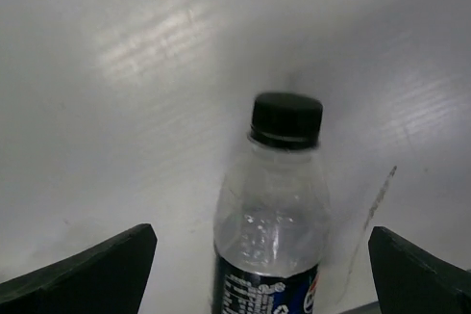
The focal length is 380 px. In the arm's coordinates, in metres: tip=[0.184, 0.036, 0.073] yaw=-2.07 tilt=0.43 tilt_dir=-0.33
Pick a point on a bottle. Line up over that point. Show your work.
Bottle: at (273, 208)
Spot straight below the gripper: (264, 216)
Offset right in the image: about 0.004 m
Offset up in the image: about 0.002 m
Image right, in the arm's axes = (cos(yaw), sin(yaw)) = (cos(-2.07), sin(-2.07)) = (-0.479, -0.878)
Image up, in the arm's axes = (-sin(yaw), cos(yaw)) = (0.878, -0.479)
Move = offset right * image right + offset up * image up = 0.004 * (-0.479, -0.878) + 0.002 * (0.878, -0.479) = (0.000, -0.004) m
New position = tip + move = (0.184, 0.036) + (0.000, -0.004) = (0.184, 0.032) m
Distance to move = sqrt(0.000^2 + (-0.004)^2) = 0.004 m
Lined up already (within 0.02 m)? 0.004 < 0.02, so yes
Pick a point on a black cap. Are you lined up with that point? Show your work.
Black cap: at (286, 119)
Spot straight below the gripper: (264, 216)
Offset right in the image: about 0.009 m
Offset up in the image: about 0.040 m
Image right, in the arm's axes = (cos(yaw), sin(yaw)) = (cos(-2.07), sin(-2.07)) = (-0.479, -0.878)
Image up, in the arm's axes = (-sin(yaw), cos(yaw)) = (0.878, -0.479)
Move = offset right * image right + offset up * image up = 0.009 * (-0.479, -0.878) + 0.040 * (0.878, -0.479) = (0.031, -0.027) m
New position = tip + move = (0.184, 0.036) + (0.031, -0.027) = (0.215, 0.009) m
Distance to move = sqrt(0.031^2 + (-0.027)^2) = 0.041 m
Lined up (within 0.02 m)? 0.041 >= 0.02, so no
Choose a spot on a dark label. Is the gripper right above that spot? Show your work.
Dark label: at (257, 307)
Spot straight below the gripper: (264, 216)
Offset right in the image: about -0.002 m
Offset up in the image: about -0.042 m
Image right, in the arm's axes = (cos(yaw), sin(yaw)) = (cos(-2.07), sin(-2.07)) = (-0.479, -0.878)
Image up, in the arm's axes = (-sin(yaw), cos(yaw)) = (0.878, -0.479)
Move = offset right * image right + offset up * image up = -0.002 * (-0.479, -0.878) + (-0.042) * (0.878, -0.479) = (-0.036, 0.022) m
New position = tip + move = (0.184, 0.036) + (-0.036, 0.022) = (0.148, 0.058) m
Distance to move = sqrt((-0.036)^2 + 0.022^2) = 0.042 m
Lined up (within 0.02 m)? 0.042 >= 0.02, so no
